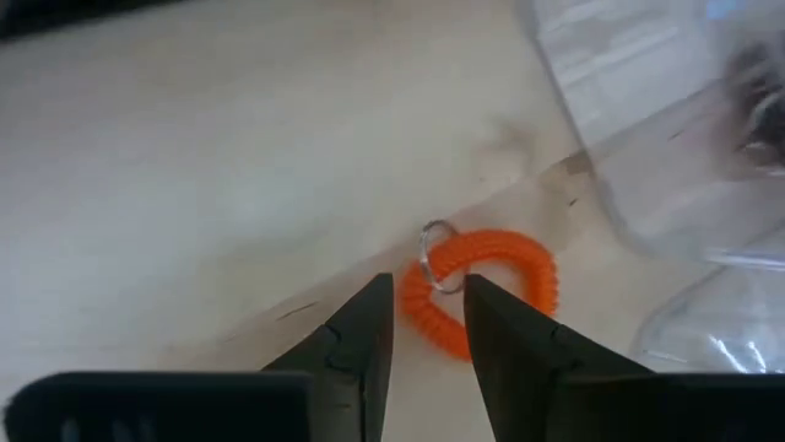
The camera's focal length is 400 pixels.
Input: How far laterally do the gripper fingers have to travel to be aligned with the orange-red spring keychain at (x=530, y=260)?
(A) left: 3.9 centimeters
(B) right: 3.9 centimeters
Output: (B) right: 3.9 centimeters
Input: How far must you still advance to be level with the orange-red spring keychain at (x=530, y=260)?
(A) 6.1 centimeters
(B) 3.5 centimeters
Output: (B) 3.5 centimeters
